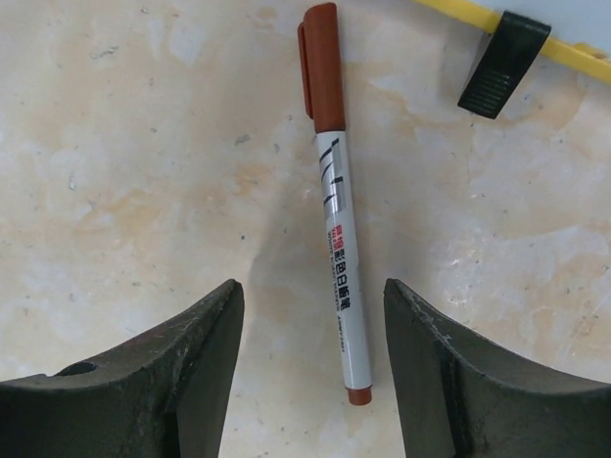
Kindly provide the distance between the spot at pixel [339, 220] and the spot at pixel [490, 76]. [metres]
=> Somewhere around 0.065 m.
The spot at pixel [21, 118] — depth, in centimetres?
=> 17.0 cm from the camera.
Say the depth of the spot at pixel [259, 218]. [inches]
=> I'd estimate 6.3 in.
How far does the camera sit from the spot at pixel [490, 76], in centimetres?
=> It's about 12.0 cm away.
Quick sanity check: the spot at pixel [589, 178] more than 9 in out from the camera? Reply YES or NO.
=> NO
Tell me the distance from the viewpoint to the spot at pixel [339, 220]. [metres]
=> Roughly 0.149 m.
